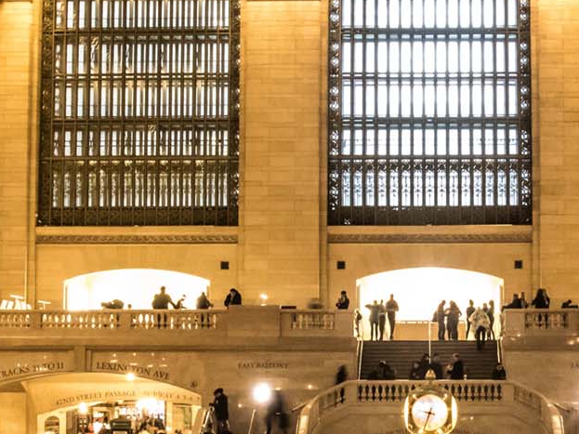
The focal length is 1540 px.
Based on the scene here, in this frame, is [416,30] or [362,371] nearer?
[362,371]

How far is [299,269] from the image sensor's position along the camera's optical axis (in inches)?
1545

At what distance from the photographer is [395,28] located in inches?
1596

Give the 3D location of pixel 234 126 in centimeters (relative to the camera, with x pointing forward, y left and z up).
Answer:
(4029, 141, 234)

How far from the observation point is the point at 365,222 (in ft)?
131

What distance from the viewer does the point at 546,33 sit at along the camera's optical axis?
39.2m

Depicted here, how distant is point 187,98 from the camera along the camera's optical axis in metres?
40.7

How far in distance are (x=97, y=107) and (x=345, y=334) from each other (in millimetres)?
11569

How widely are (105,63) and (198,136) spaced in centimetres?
318

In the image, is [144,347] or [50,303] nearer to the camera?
[144,347]

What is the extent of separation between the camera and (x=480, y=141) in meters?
40.0

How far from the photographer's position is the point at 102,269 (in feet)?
133

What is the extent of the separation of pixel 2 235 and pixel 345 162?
29.7 feet

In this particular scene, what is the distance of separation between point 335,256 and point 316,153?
2.67 metres

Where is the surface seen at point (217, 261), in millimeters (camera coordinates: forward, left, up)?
(39827, 1851, -1150)

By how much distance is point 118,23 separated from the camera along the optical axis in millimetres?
41173

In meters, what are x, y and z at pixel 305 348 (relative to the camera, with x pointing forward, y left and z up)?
(32.89, -0.34, -2.82)

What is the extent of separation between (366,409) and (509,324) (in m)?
4.20

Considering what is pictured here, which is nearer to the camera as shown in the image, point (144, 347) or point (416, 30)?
point (144, 347)

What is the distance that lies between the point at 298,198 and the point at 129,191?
4.58 metres

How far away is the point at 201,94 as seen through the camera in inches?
1601
